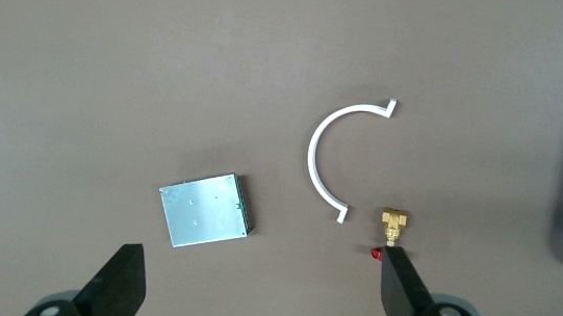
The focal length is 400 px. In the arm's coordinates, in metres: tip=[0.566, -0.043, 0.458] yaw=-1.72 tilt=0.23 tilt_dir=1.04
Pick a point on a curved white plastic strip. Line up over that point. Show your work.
Curved white plastic strip: pixel (385, 111)
Spot straight below the gripper: (345, 154)
Gap right in the picture ≈ 0.059 m
Gap up in the picture ≈ 0.064 m
Picture right, in the arm's axes = (cos(yaw), sin(yaw)) = (cos(-1.72), sin(-1.72)) = (-0.149, -0.989)
Picture up, in the arm's axes = (-sin(yaw), cos(yaw)) = (0.989, -0.149)
Move = gap right × picture right + gap up × picture up = 0.059 × (-0.149, -0.989) + 0.064 × (0.989, -0.149) = (0.055, -0.068) m
Target = tip + move = (0.566, -0.043) + (0.055, -0.068) = (0.621, -0.111) m
Length of the move = √(0.055² + (-0.068)²) = 0.087 m
Lined up to begin with (within 0.02 m)? 0.087 ≥ 0.02, so no
